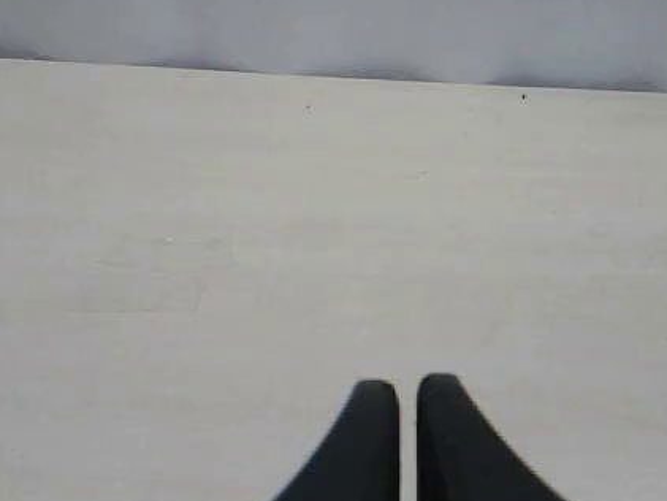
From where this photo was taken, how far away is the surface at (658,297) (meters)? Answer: 0.45 meters, roughly.
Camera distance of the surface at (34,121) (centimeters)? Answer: Around 59 centimeters.
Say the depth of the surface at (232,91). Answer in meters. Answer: 0.66 meters or so.
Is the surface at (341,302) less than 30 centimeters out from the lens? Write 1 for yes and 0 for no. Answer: 0
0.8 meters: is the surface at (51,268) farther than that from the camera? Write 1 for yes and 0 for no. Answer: 0
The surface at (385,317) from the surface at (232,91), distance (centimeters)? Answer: Roughly 31 centimeters.
